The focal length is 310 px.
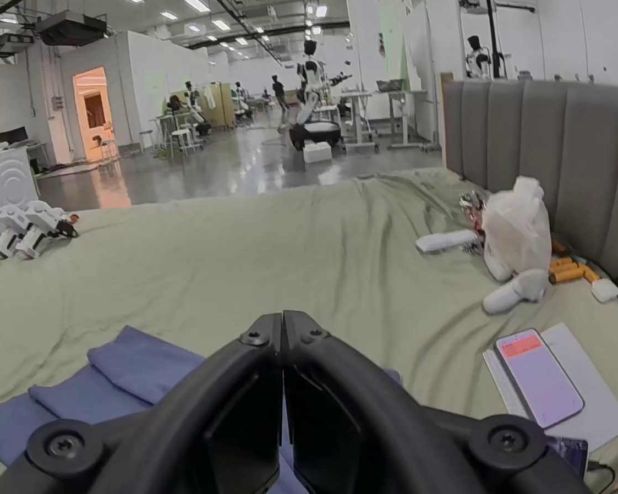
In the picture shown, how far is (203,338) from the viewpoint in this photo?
504 mm

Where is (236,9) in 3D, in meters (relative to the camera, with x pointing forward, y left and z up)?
(5.959, 1.736, 5.729)

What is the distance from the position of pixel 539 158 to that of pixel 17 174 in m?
3.483

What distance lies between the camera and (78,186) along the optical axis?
405.3 cm

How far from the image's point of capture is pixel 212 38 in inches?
237.34

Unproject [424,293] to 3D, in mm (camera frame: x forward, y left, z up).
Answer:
(549, -209, -90)

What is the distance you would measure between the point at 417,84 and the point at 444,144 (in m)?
2.826

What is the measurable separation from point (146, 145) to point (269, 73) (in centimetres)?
334.7

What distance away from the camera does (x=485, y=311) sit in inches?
18.85

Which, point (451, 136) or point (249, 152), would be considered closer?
point (451, 136)

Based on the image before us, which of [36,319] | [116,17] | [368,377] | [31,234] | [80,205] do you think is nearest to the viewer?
[368,377]

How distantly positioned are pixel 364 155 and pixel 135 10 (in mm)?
6854

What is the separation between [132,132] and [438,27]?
21.360 feet

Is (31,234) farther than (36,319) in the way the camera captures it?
Yes

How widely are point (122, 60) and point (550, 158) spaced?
25.513 feet

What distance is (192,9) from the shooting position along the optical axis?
568.0cm

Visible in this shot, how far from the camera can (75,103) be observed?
18.183 ft

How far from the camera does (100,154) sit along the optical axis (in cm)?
608.7

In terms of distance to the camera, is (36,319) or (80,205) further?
(80,205)

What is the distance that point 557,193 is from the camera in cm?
56.6

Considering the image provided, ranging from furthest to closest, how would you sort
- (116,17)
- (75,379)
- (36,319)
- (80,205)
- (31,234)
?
(116,17) → (80,205) → (31,234) → (36,319) → (75,379)

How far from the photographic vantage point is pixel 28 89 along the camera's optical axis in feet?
15.483

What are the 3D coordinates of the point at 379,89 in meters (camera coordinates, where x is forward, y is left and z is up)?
(3.538, -0.925, 1.940)
